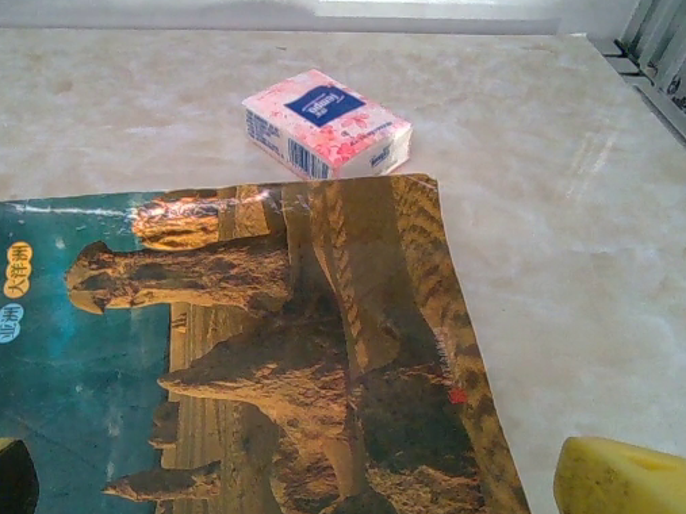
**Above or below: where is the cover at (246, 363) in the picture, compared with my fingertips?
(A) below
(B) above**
(B) above

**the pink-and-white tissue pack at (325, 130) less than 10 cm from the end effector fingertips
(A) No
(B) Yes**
(A) No

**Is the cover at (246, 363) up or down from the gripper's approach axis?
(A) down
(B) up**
(A) down

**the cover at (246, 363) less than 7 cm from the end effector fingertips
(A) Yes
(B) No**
(B) No

